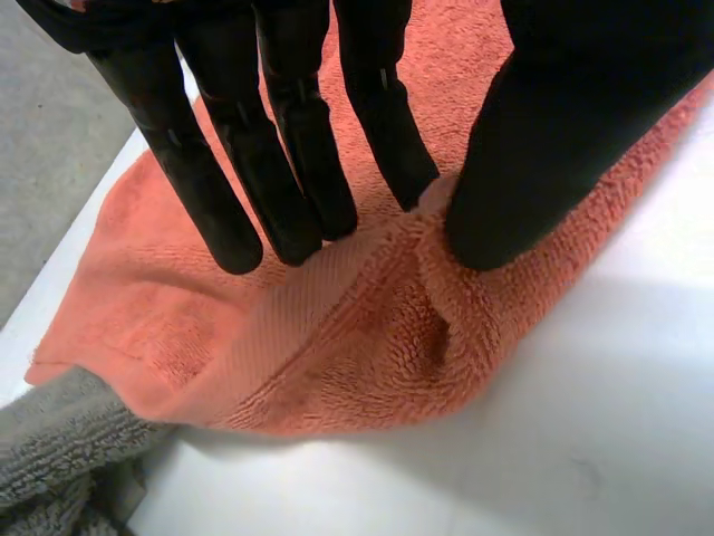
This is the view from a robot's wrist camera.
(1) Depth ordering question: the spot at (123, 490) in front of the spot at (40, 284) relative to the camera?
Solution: yes
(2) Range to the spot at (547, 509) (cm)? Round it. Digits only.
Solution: 11
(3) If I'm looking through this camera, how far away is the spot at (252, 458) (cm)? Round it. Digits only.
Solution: 16
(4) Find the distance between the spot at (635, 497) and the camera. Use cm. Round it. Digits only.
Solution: 10
